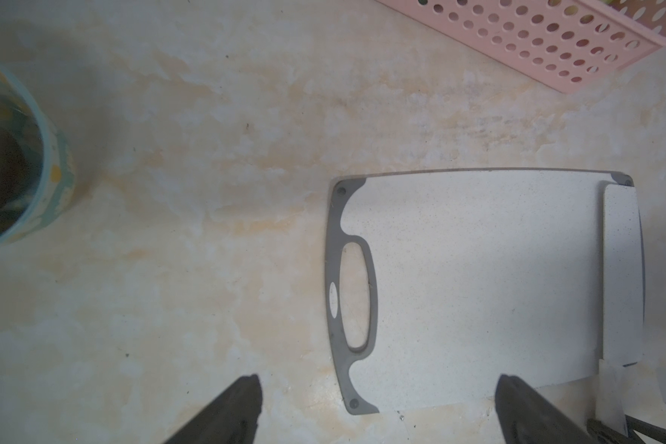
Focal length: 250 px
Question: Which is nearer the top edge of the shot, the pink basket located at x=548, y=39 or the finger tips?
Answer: The pink basket located at x=548, y=39 is nearer the top of the shot than the finger tips.

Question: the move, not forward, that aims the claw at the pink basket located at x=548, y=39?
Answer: The end effector points straight at the pink basket located at x=548, y=39 after shifting 0.149 m right and 0.127 m up.

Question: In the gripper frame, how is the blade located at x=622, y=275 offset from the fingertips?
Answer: In gripper coordinates, the offset from the fingertips to the blade located at x=622, y=275 is 0.279 m right, 0.075 m down and 0.164 m forward.

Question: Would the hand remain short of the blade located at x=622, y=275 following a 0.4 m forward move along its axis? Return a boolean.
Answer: false

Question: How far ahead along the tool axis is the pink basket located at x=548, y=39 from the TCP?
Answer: The along-axis distance from the fingertips to the pink basket located at x=548, y=39 works out to 0.189 m.

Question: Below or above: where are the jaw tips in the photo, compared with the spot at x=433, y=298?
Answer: The jaw tips appear below the spot at x=433, y=298 in the photo.

